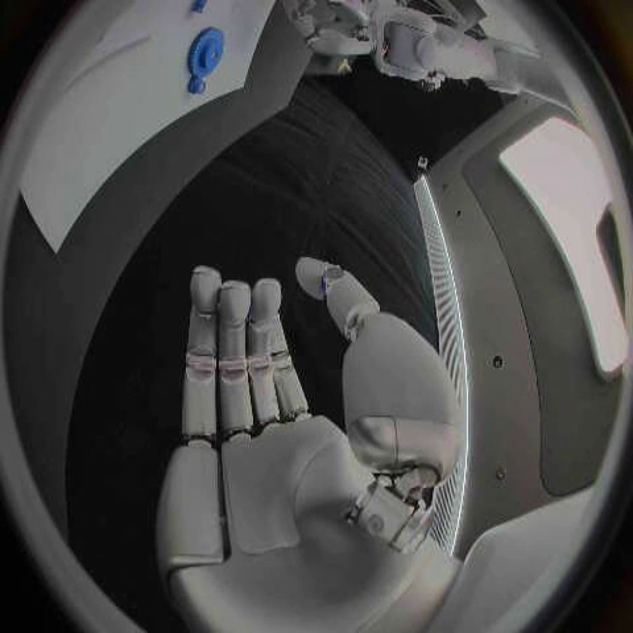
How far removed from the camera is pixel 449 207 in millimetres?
1980

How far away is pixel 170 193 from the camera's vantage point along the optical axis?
23.8 cm

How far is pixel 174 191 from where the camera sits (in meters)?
0.248

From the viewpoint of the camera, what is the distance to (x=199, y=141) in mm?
235

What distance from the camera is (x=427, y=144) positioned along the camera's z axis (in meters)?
2.084

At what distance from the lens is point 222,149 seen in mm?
322
